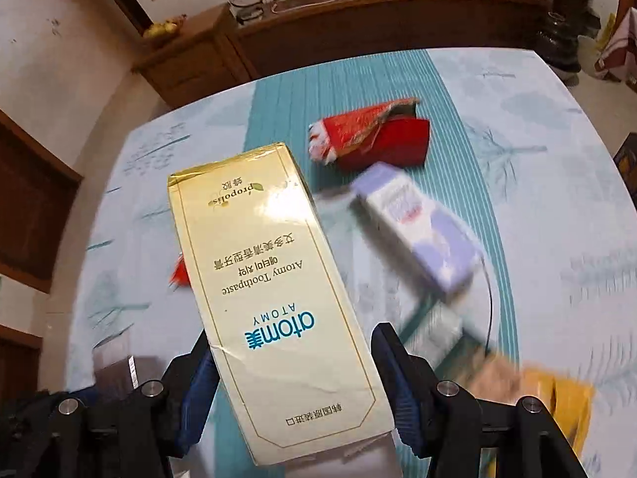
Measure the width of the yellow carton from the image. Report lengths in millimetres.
Close to 42 mm.

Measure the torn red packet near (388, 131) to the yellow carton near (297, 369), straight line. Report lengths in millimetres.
Just about 196 mm.

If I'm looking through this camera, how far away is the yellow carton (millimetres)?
Approximately 79 mm.

